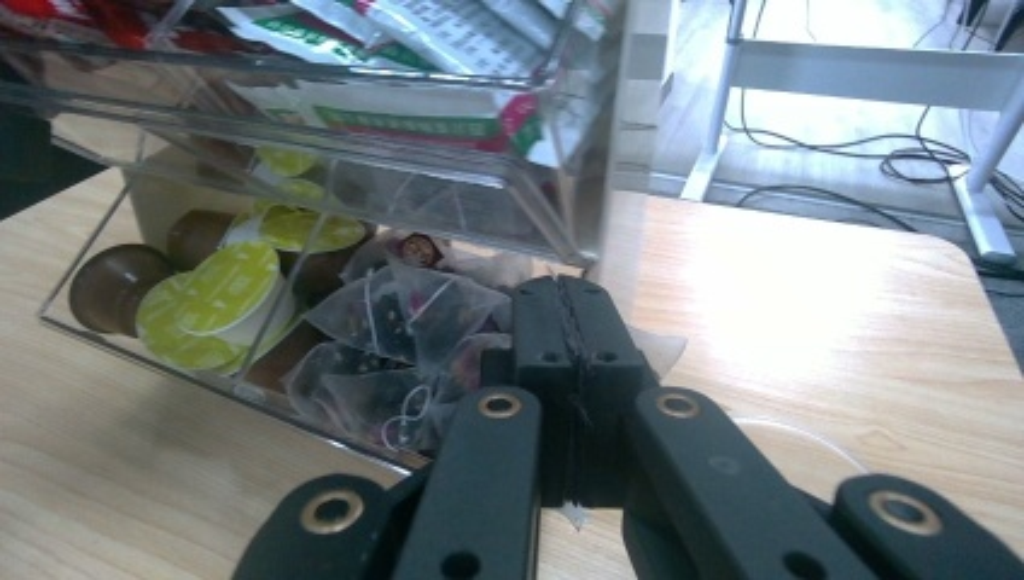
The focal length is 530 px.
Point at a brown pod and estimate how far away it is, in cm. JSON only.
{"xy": [119, 274], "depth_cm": 26.9}
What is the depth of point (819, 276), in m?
0.367
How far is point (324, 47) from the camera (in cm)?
16.1
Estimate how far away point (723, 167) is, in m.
1.787
